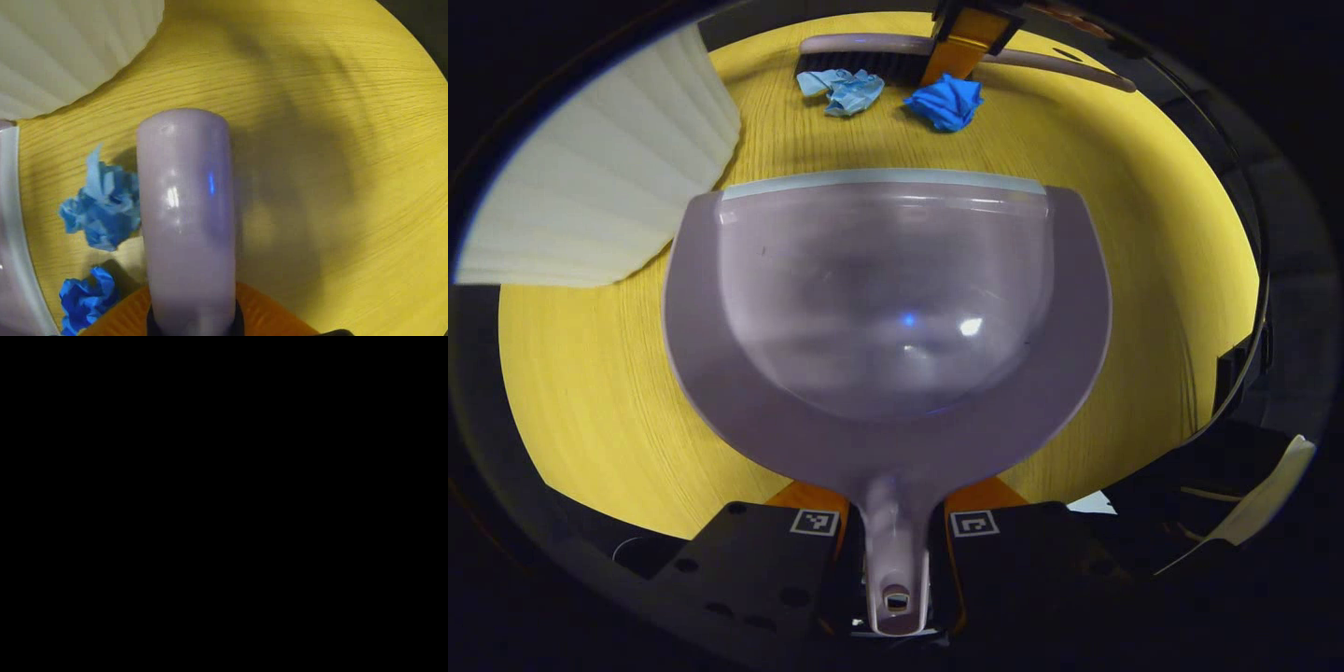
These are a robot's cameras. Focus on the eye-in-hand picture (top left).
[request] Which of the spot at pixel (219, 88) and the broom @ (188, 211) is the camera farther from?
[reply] the spot at pixel (219, 88)
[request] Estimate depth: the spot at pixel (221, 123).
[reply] 8.8 cm
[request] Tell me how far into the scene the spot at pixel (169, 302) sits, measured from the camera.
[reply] 7.8 cm
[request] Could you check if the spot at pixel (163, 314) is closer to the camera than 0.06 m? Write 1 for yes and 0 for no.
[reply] 0
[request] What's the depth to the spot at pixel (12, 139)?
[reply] 12.6 cm
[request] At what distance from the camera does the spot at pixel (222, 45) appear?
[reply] 14.2 cm
